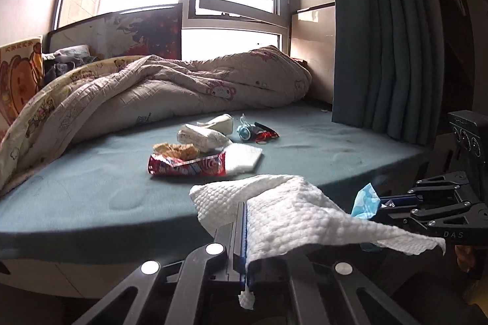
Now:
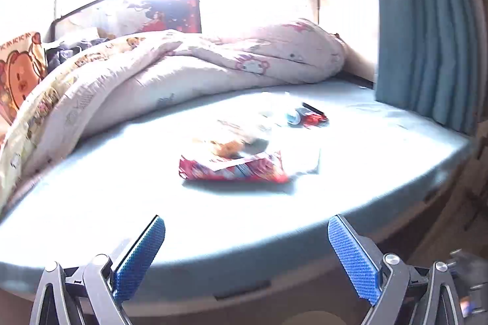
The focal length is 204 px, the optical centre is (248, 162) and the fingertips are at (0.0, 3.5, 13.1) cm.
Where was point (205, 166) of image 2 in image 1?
[167, 163]
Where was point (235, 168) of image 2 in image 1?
[188, 166]
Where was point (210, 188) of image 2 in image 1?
[170, 181]
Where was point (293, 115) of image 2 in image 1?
[245, 132]
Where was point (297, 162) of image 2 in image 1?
[239, 166]
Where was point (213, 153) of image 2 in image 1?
[175, 156]
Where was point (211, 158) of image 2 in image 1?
[172, 159]
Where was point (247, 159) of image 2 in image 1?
[198, 159]
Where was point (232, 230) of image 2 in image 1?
[179, 207]
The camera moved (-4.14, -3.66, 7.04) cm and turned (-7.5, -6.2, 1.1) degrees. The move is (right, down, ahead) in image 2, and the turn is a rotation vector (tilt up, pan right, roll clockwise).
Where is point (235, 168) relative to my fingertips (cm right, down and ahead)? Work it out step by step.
Same point in image 1: (188, 166)
Lens distortion: small
Corrected for the turn = (188, 166) rotated by (7.5, 6.2, -1.1) degrees = (211, 140)
Shift in y = 140 - 168 = -28 px
Pixels from centre = 140 - 162 = -22 px
Depth = (focal length * move down - pixels from centre * move ahead) / shift = (204 * (-3.66) - (-22) * 7.04) / (-28) = (-746.64 - (-154.88)) / (-28) = -591.76 / (-28) = 21.1 cm
Right of the camera = (x - centre x) * depth / focal length = (235 - 248) * 21.1 / 204 = -1.3 cm
Down from the camera = (y - centre y) * depth / focal length = (168 - 162) * 21.1 / 204 = 0.6 cm
From the fingertips = (right, down, depth) - fingertips = (-1.3, 0.6, 21.1) - (0.0, 3.5, 13.1) = (-1.3, -2.9, 8.0) cm
If I closed now, would that point be between the fingertips? no
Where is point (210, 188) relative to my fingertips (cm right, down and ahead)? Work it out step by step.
Same point in image 1: (170, 181)
Lens distortion: small
Corrected for the turn = (170, 181) rotated by (7.5, 6.2, -1.1) degrees = (195, 155)
Shift in y = 155 - 188 = -33 px
Pixels from centre = 155 - 162 = -7 px
Depth = (focal length * move down - pixels from centre * move ahead) / shift = (204 * (-3.66) - (-7) * 7.04) / (-33) = (-746.64 - (-49.28)) / (-33) = -697.36 / (-33) = 21.1 cm
Right of the camera ~ -4.1 cm
Down from the camera ~ 2.8 cm
From the fingertips = (right, down, depth) - fingertips = (-4.1, 2.8, 21.1) - (0.0, 3.5, 13.1) = (-4.1, -0.7, 8.0) cm
If I closed now, would that point be between the fingertips? no
